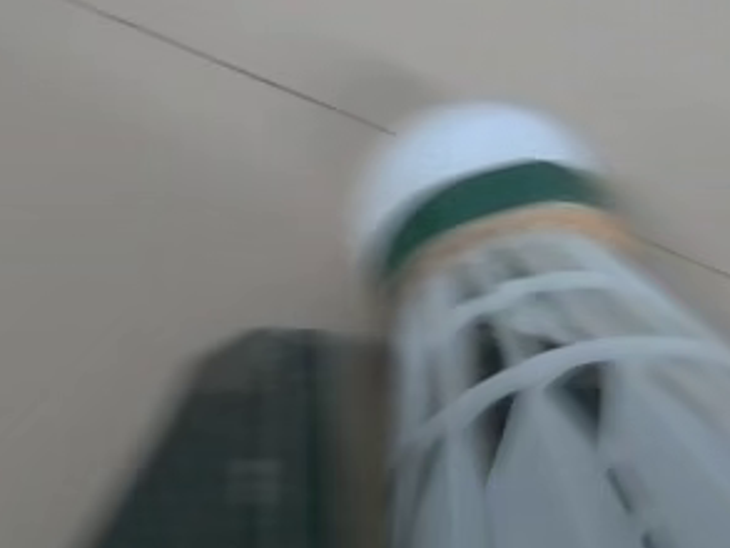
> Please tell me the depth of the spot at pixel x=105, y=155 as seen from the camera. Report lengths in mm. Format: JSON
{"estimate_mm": 109}
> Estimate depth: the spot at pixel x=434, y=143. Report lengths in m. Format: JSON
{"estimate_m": 0.105}
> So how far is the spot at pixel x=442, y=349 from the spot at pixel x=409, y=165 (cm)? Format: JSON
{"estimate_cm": 2.6}
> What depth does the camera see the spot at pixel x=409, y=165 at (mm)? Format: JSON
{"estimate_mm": 104}
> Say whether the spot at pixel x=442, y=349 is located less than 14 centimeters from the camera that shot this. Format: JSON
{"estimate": true}
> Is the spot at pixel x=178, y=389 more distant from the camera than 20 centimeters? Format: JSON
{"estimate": false}
